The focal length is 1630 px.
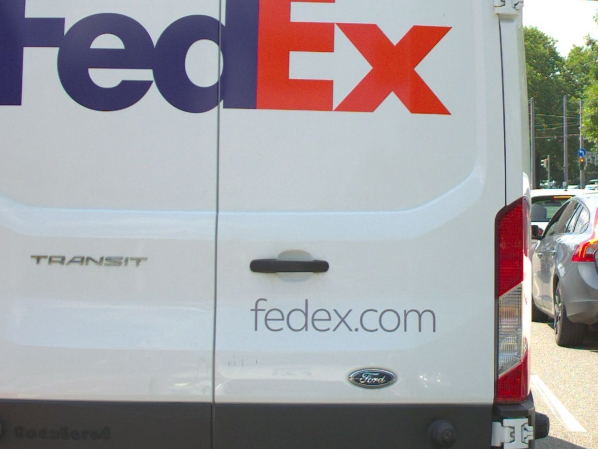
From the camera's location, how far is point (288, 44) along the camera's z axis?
4990 millimetres

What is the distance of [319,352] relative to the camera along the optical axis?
4.88 m

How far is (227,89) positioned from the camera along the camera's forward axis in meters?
4.96

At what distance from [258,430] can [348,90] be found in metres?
1.05

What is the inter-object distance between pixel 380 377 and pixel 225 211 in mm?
682

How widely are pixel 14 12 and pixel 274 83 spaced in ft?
2.75

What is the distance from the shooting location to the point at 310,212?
4.91 meters

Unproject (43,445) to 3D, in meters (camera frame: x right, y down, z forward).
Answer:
(-0.77, 0.66, 4.94)

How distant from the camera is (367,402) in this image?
15.9 ft

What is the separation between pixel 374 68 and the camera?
4.98m

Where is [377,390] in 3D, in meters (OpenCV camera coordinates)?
(0.24, 0.50, 4.93)

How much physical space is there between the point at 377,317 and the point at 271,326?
12.6 inches

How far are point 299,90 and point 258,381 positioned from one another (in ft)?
2.88

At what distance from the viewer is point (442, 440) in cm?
491

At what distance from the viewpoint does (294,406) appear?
4.85 metres

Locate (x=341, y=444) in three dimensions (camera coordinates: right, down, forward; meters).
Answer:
(0.12, 0.64, 4.83)

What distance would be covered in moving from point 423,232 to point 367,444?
0.66 meters

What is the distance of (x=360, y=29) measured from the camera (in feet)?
16.3
